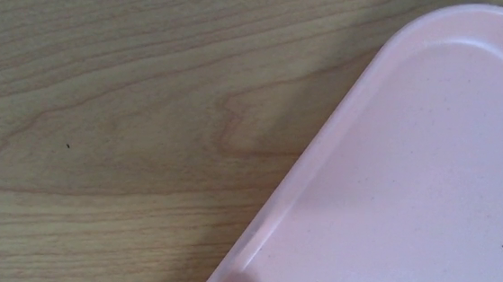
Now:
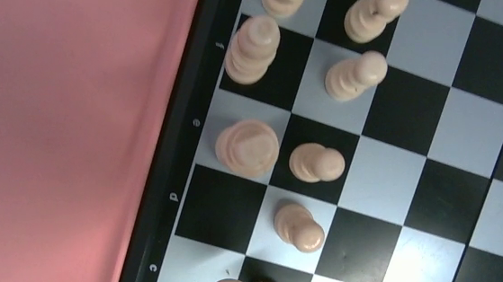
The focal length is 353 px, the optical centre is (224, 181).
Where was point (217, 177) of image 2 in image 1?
out of view
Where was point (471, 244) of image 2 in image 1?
out of view
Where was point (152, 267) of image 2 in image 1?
out of view
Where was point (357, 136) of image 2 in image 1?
out of view
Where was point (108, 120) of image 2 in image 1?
out of view
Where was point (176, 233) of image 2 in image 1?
out of view
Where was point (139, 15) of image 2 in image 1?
out of view
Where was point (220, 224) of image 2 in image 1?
out of view
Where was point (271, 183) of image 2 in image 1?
out of view
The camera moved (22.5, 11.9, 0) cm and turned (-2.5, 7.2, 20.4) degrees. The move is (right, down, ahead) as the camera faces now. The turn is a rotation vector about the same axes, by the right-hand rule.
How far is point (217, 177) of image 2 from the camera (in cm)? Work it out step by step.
In image 1: out of view, so can't triangulate
Depth ≈ 14.6 cm
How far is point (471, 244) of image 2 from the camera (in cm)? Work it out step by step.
In image 1: out of view, so can't triangulate
Depth ≈ 15.7 cm
